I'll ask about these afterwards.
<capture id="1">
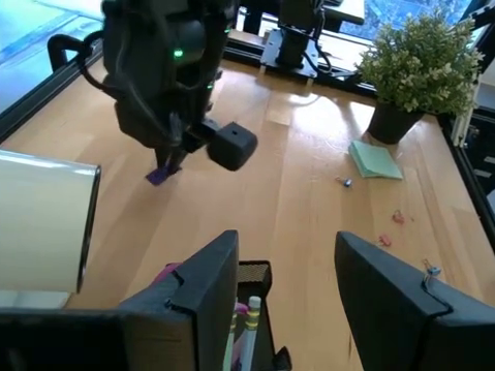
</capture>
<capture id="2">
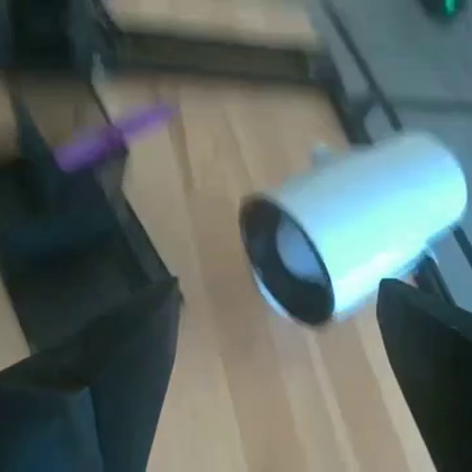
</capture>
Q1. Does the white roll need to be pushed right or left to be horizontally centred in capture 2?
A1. Left

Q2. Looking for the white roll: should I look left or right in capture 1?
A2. Left

